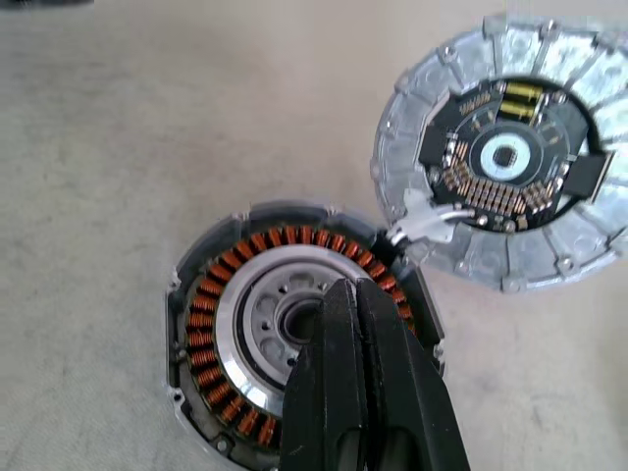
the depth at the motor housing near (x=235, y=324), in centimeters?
Depth: 11.4 centimeters.
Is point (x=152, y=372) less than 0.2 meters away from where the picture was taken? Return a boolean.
true
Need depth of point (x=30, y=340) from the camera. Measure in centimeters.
The camera is 12.0 centimeters from point (x=30, y=340).
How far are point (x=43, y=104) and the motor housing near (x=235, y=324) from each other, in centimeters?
My estimate is 14.0 centimeters.
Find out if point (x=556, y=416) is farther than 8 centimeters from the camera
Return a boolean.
true
